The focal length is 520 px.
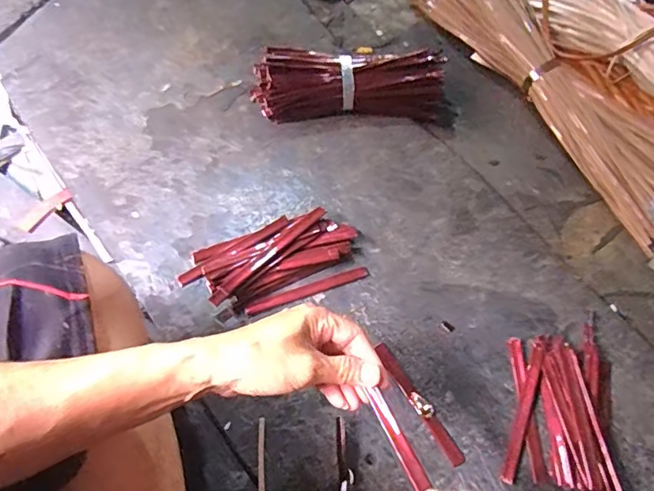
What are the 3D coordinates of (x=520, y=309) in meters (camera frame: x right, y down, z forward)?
(0.220, 0.072, 0.585)

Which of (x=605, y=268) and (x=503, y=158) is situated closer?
(x=605, y=268)

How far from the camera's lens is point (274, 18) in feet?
2.49

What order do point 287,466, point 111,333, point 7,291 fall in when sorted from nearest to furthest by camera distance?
point 7,291 → point 111,333 → point 287,466

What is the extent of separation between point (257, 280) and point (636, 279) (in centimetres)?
45.6

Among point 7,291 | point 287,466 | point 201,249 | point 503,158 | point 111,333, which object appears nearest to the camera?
point 7,291

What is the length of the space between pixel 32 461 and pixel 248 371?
146mm

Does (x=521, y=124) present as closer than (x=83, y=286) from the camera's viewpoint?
No

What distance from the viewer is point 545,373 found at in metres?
0.54

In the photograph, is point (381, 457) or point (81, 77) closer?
point (381, 457)

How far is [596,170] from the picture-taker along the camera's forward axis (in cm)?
68.6

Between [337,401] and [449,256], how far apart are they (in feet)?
0.86

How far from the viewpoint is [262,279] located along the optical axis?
0.58 meters

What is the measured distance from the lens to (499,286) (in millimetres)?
596

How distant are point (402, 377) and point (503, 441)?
0.12m

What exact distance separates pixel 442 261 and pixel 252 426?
0.28 metres

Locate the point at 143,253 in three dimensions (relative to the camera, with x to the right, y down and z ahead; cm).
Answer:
(-21.6, 0.9, 60.8)

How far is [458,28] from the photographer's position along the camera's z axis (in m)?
0.80

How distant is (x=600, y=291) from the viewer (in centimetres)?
60.2

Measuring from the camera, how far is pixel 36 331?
36.6 cm

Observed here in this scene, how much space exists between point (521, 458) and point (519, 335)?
12.8cm

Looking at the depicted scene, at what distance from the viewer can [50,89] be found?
2.304ft

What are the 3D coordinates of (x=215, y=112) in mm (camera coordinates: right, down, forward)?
(-153, -182, 707)
